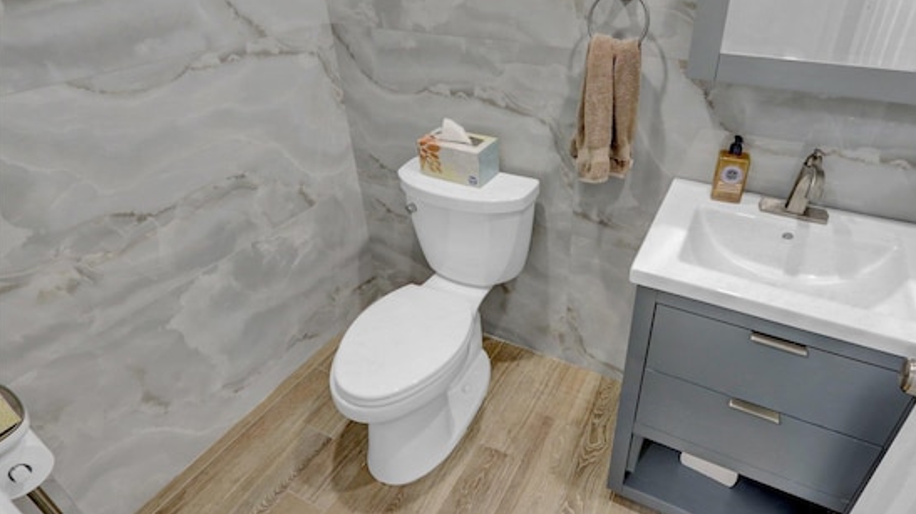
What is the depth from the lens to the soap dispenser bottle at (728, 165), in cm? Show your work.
Edge pixels: (739, 134), (724, 202)
True size parallel to the image plane ≈ 17.1 cm
Apparent size = √((739 − 724)² + (202 − 134)²) = 70 px
Focal length ≈ 500 px
Depth = focal length × true size / apparent size = 500 × 17.1 / 70 = 122.1 cm
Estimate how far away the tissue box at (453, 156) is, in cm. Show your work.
Edge pixels: (417, 154), (500, 162)
True size parallel to the image plane ≈ 24.3 cm
Apparent size = √((500 − 417)² + (162 − 154)²) = 83 px
Depth = focal length × true size / apparent size = 500 × 24.3 / 83 = 146.4 cm
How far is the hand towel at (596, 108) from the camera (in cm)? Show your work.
Edge pixels: (598, 34), (590, 183)
True size parallel to the image plane ≈ 37.4 cm
Apparent size = √((598 − 590)² + (183 − 34)²) = 149 px
Depth = focal length × true size / apparent size = 500 × 37.4 / 149 = 125.5 cm
